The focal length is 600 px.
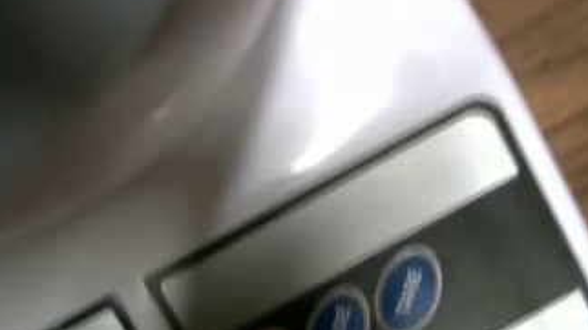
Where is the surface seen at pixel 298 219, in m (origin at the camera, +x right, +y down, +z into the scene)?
(0.001, 0.010, 0.102)

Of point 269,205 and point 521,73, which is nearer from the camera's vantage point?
point 269,205

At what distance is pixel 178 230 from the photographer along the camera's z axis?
0.332ft

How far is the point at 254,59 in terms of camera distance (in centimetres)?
10.3

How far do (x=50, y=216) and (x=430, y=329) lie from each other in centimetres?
6.8

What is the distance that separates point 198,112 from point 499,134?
0.171 feet

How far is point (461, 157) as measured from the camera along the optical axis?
104 mm

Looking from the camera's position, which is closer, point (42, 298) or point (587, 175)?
point (42, 298)

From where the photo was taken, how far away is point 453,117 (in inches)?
4.11

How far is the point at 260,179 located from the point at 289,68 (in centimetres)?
2.0

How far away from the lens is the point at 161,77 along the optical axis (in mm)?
100

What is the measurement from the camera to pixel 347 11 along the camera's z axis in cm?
10.6

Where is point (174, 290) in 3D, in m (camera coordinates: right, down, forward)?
(-0.021, 0.022, 0.101)

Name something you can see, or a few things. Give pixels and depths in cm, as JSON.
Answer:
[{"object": "scale", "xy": [424, 39], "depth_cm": 10.6}]

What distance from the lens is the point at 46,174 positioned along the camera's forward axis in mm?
98

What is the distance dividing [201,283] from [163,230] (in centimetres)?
1.1

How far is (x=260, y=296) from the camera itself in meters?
0.10
